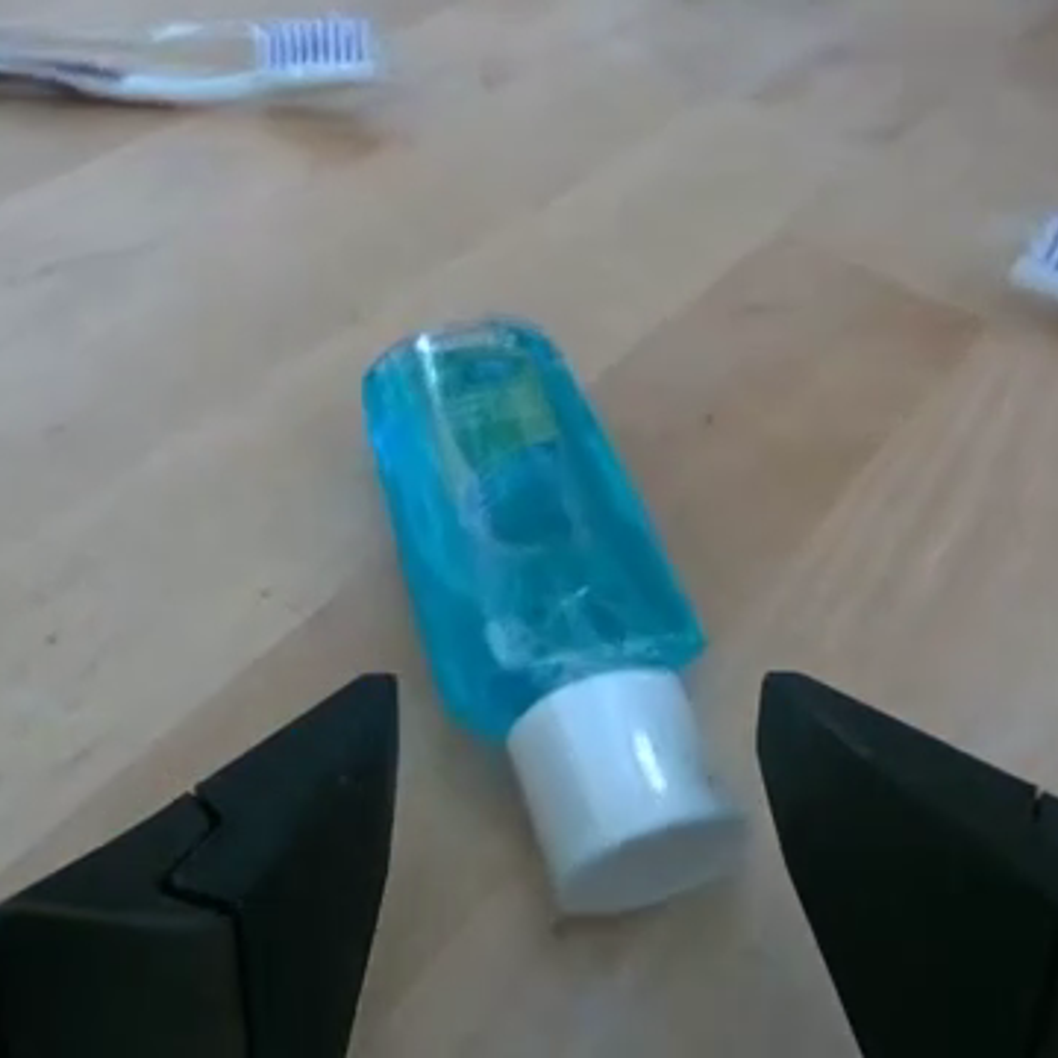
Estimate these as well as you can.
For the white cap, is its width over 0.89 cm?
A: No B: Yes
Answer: B
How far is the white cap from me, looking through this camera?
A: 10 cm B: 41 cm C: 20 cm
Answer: A
